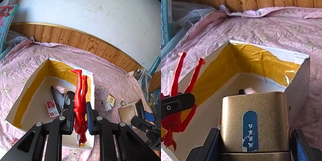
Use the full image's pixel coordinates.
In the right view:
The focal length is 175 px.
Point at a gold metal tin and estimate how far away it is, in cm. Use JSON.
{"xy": [254, 123], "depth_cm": 11.0}
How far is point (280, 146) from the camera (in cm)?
10.1
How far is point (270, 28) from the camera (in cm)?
67.7
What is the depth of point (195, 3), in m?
0.849
